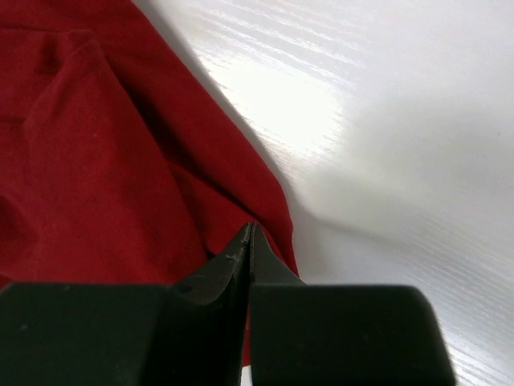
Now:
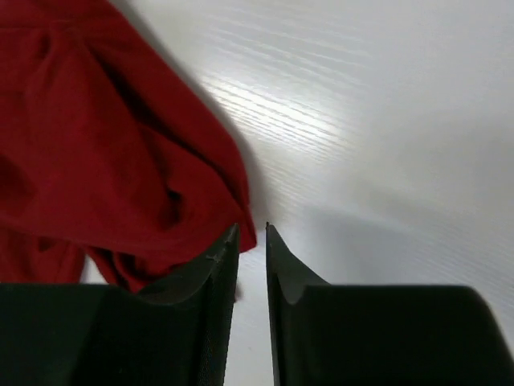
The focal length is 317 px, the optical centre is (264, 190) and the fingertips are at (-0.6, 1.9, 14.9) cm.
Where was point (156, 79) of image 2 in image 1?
[187, 102]
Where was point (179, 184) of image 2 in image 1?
[219, 243]
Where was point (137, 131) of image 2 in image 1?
[171, 175]
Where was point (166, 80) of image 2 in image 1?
[199, 103]
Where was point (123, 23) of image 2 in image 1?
[148, 30]
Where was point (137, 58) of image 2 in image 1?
[165, 75]
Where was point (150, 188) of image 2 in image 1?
[186, 250]
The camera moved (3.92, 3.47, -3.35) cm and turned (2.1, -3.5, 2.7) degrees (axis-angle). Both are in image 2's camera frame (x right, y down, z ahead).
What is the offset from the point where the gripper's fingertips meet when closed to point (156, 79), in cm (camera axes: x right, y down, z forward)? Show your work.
Same point in image 1: (187, 102)
Lens distortion: small
With the camera's turn undone = (187, 102) rotated by (-2.1, 3.5, -2.7) degrees = (204, 119)
Parallax in x = 204 − 156 = 48 px
Pixels from centre = 204 − 264 = -60 px
Depth = (focal length × move right − pixels from centre × move ahead) ÷ parallax = (317 × 3.92 − (-60) × (-3.35)) ÷ 48 = (1242.64 − 201) ÷ 48 = 1041.64 ÷ 48 = 21.7 cm
Right of the camera = (x − centre x) × depth ÷ focal length = (156 − 264) × 21.7 ÷ 317 = -7.4 cm
Down from the camera = (y − centre y) × depth ÷ focal length = (79 − 190) × 21.7 ÷ 317 = -7.6 cm
Offset = (right, down, depth) − fingertips = (-7.4, -7.6, 21.7) − (-0.6, 1.9, 14.9) = (-6.8, -9.5, 6.8) cm
Would the fingertips close on that exact spot? no
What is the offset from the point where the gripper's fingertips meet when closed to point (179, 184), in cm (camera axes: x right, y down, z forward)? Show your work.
Same point in image 1: (219, 243)
Lens distortion: small
With the camera's turn undone = (219, 243) rotated by (-2.1, 3.5, -2.7) degrees = (241, 256)
Parallax in y = 256 − 184 = 72 px
Pixels from centre = 256 − 190 = 66 px
Depth = (focal length × move down − pixels from centre × move ahead) ÷ parallax = (317 × 3.47 − 66 × (-3.35)) ÷ 72 = (1099.99 − (-221.1)) ÷ 72 = 1321.09 ÷ 72 = 18.3 cm
Right of the camera = (x − centre x) × depth ÷ focal length = (179 − 264) × 18.3 ÷ 317 = -4.9 cm
Down from the camera = (y − centre y) × depth ÷ focal length = (184 − 190) × 18.3 ÷ 317 = -0.3 cm
Offset = (right, down, depth) − fingertips = (-4.9, -0.3, 18.3) − (-0.6, 1.9, 14.9) = (-4.3, -2.2, 3.4) cm
Would the fingertips close on that exact spot? no
